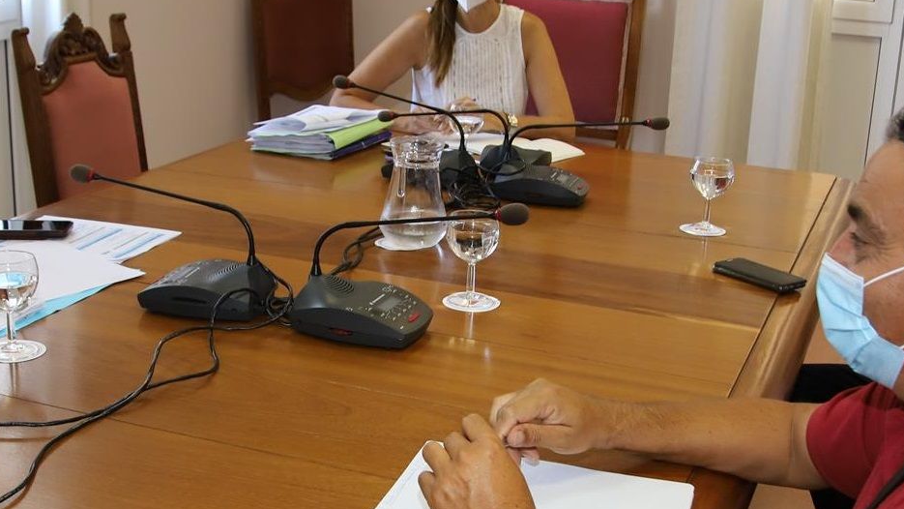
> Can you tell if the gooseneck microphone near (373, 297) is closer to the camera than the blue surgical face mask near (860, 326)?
no
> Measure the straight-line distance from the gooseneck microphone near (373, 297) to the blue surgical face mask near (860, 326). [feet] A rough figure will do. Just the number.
2
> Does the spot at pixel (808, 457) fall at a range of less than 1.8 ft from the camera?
no
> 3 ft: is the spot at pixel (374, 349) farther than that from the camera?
yes
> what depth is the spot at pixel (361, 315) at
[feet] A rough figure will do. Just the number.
5
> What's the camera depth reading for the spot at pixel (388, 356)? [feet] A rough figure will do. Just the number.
5
